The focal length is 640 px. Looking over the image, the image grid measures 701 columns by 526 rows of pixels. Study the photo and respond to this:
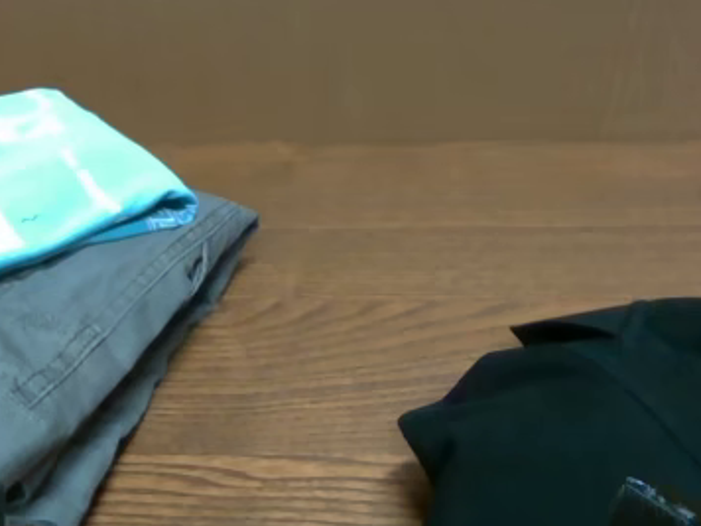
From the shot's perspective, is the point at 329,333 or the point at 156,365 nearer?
the point at 156,365

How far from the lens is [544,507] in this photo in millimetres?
227

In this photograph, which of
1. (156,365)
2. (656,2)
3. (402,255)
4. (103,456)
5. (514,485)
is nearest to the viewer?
(514,485)

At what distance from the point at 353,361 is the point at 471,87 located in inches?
12.83

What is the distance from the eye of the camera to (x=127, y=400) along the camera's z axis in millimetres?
303

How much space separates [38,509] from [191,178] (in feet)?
1.148

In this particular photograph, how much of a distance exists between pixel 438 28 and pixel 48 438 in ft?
1.486

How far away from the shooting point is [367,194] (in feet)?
1.708

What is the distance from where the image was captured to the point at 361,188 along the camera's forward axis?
531mm

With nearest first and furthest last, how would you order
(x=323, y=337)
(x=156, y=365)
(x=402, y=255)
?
(x=156, y=365) < (x=323, y=337) < (x=402, y=255)

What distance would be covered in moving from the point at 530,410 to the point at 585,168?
1.169ft

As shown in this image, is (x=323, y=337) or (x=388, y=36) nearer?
(x=323, y=337)

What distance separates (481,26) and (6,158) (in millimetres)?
390

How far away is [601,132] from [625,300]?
0.257 metres

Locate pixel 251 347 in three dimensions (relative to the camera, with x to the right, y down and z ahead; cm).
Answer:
(-5.7, 4.9, 36.3)

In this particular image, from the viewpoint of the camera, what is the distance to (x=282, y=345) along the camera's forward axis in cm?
36.5

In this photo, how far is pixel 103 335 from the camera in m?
0.282

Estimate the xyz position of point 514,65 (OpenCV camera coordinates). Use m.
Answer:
(0.142, -0.171, 0.569)

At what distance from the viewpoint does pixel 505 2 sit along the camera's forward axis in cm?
53.8

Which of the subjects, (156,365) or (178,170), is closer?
(156,365)

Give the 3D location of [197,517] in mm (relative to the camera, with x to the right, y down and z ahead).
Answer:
(-66, 110, 271)

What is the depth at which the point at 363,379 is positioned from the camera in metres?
0.342

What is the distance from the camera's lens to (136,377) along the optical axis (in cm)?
31.3
